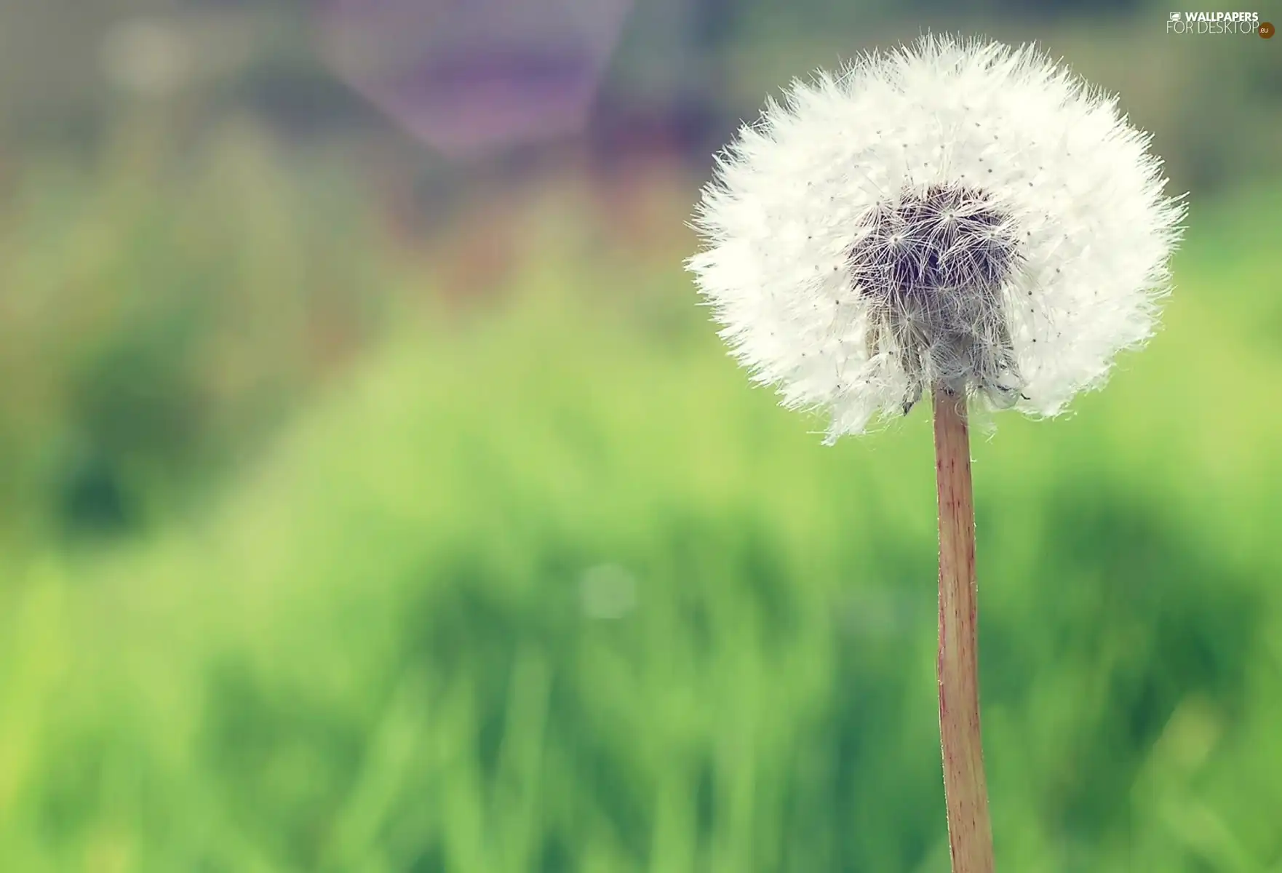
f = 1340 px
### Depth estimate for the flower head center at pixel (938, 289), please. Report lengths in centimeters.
11.8

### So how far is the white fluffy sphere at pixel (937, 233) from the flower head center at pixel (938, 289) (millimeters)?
5

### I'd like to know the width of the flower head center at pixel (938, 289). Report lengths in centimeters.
1.4

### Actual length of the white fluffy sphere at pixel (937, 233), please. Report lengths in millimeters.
45

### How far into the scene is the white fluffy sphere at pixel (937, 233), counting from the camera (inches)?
4.6

